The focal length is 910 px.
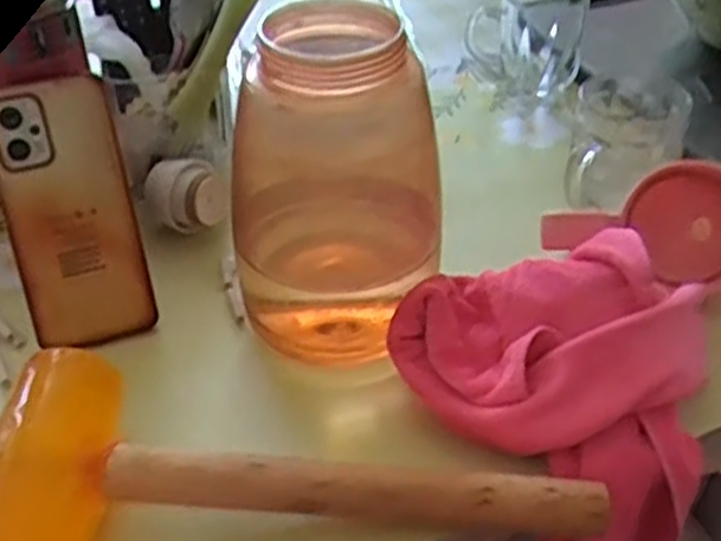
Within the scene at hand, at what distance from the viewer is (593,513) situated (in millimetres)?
455

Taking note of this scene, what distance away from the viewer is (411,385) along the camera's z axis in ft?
1.702

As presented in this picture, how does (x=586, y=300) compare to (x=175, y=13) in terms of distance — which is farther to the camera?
(x=175, y=13)

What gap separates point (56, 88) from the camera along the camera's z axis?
0.536 meters

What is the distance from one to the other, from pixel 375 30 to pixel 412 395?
0.207 metres

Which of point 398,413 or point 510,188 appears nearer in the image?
point 398,413

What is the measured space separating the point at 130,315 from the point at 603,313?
292 mm

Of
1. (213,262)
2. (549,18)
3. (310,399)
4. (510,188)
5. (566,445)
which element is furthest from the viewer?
(549,18)

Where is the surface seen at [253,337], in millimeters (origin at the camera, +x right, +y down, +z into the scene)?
(-68, 43, 577)

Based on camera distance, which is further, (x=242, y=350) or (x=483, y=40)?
(x=483, y=40)

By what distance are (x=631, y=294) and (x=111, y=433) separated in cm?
28.8

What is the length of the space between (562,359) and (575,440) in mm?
44

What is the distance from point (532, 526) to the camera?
0.459m

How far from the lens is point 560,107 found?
827mm

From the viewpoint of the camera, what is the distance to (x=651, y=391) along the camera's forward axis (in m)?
0.490

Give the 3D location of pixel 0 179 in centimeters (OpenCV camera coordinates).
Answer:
(-21.7, -5.5, 54.3)

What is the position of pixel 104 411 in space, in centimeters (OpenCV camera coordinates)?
(-13.1, 7.2, 46.4)

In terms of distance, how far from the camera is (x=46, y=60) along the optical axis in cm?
55.4

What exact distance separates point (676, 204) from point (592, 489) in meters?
0.231

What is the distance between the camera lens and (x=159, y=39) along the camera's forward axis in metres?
0.690

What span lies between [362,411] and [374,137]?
0.157m

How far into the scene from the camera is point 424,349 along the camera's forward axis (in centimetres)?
51.9

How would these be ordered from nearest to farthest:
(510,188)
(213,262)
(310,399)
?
(310,399) → (213,262) → (510,188)
